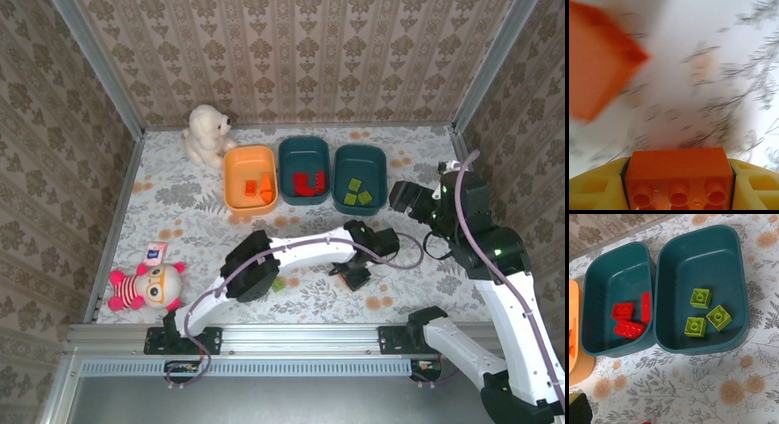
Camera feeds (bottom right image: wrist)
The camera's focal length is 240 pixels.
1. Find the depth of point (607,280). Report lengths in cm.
60.1
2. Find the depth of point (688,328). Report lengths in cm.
44.7
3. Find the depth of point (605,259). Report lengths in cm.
56.9
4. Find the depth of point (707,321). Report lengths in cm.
45.3
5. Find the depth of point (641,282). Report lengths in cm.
56.6
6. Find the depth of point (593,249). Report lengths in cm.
72.7
